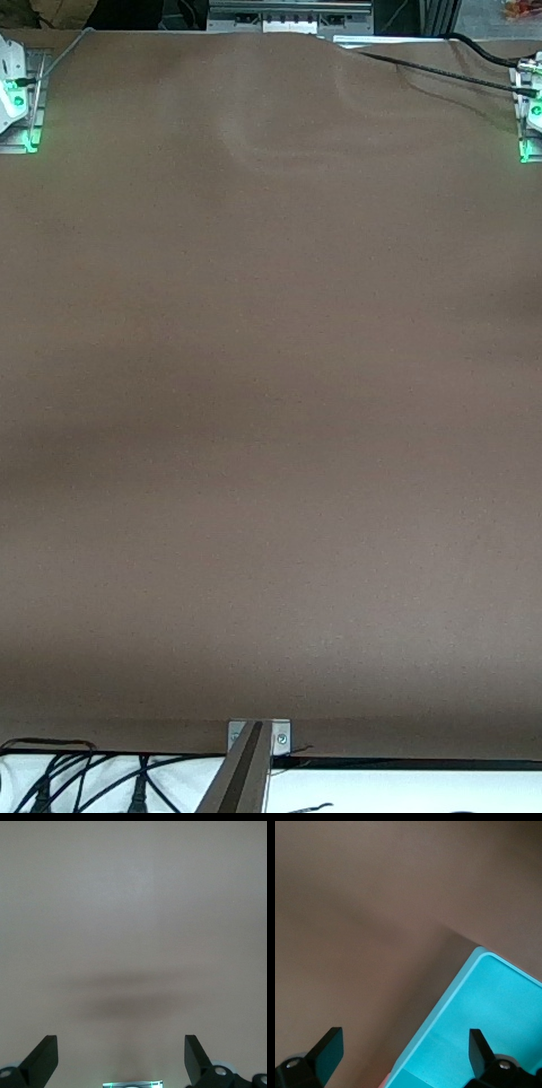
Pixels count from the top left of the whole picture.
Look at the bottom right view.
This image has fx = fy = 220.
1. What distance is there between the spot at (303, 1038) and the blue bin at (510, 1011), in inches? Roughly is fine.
I'd say 16 inches.
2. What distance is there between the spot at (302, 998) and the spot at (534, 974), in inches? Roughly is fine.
I'd say 17 inches.
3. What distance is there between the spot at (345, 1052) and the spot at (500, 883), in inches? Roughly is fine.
I'd say 17 inches.
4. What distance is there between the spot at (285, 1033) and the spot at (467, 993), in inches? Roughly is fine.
I'd say 15 inches.
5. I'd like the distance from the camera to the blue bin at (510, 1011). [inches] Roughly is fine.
About 14 inches.
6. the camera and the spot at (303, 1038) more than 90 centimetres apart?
No
